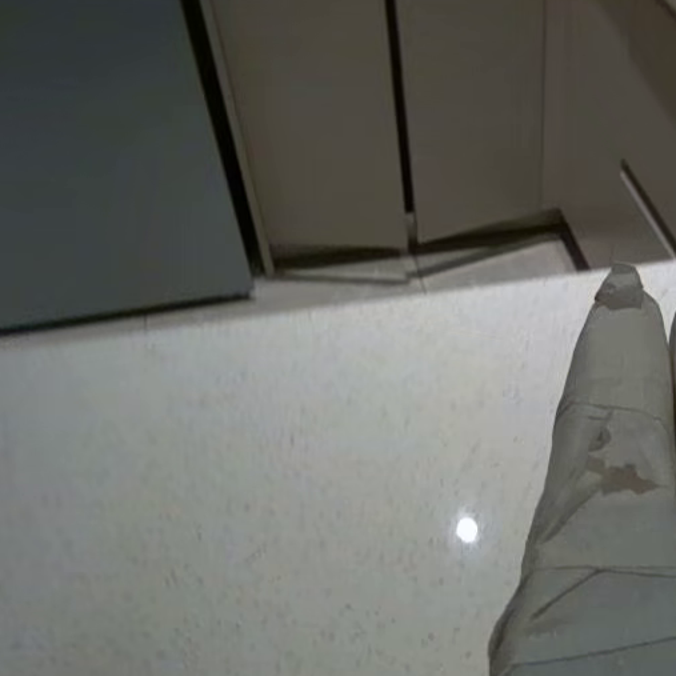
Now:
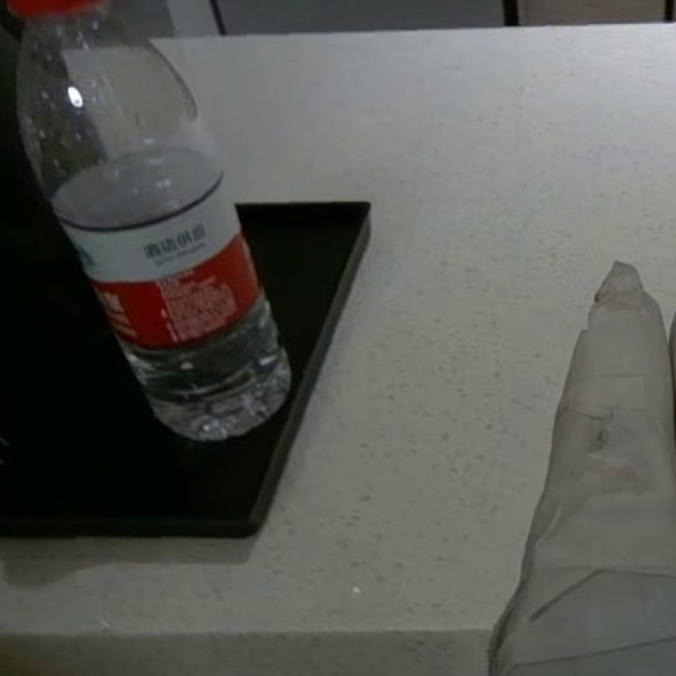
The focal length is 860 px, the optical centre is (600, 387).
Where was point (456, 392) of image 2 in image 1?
out of view
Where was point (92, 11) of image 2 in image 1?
out of view
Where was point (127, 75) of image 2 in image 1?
out of view
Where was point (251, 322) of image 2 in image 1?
out of view
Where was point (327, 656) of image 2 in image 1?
out of view
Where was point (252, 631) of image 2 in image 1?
out of view
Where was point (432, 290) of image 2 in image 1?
out of view
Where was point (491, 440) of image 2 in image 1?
out of view
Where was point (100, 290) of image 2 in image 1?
out of view
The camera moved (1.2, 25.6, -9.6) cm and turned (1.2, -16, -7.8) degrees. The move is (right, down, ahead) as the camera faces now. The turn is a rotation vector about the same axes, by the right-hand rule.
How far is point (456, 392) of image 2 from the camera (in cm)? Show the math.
Match in image 1: out of view, so can't triangulate
Estimated depth ≈ 41.4 cm
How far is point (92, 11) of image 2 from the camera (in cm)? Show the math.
Match in image 1: out of view, so can't triangulate
Estimated depth ≈ 28.5 cm
